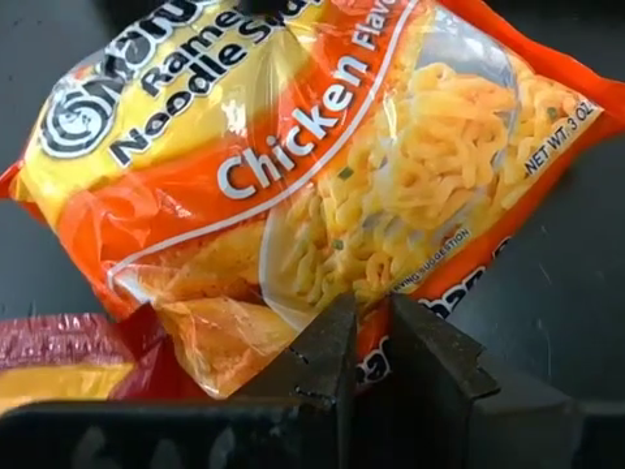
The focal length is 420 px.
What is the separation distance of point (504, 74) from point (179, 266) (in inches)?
3.61

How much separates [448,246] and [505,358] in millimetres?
36

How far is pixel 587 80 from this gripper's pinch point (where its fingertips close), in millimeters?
87

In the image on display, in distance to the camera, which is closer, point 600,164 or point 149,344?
point 149,344

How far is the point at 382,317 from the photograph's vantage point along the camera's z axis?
9.9 centimetres

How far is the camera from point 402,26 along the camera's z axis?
0.10m

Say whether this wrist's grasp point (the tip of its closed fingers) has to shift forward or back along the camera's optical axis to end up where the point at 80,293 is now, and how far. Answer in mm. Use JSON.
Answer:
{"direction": "forward", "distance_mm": 20}

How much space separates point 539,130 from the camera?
4.01 inches

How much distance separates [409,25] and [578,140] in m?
0.05

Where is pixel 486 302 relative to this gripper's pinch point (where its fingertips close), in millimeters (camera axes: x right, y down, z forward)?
(32, -1, 4)

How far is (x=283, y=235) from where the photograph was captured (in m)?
0.10

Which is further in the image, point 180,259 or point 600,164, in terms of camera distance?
point 600,164

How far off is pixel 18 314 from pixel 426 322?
0.12 meters

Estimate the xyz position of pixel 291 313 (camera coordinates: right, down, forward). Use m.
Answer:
(-0.005, 0.018, 0.096)

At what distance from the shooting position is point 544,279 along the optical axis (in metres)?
0.11

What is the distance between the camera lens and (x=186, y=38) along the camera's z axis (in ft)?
0.33

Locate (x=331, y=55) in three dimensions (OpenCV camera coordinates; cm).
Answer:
(0.5, -4.2, 9.9)

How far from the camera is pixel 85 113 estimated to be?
0.10 metres

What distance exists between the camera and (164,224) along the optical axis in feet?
0.30

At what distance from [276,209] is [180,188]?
0.070 feet

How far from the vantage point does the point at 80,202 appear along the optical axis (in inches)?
3.77

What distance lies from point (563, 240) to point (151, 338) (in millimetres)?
110

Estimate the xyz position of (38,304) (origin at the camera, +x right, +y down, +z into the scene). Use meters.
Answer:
(-0.082, 0.021, 0.129)

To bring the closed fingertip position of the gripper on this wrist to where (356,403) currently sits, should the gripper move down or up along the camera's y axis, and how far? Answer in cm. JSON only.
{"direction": "down", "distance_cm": 2.3}

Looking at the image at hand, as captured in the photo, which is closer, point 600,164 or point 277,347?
point 277,347
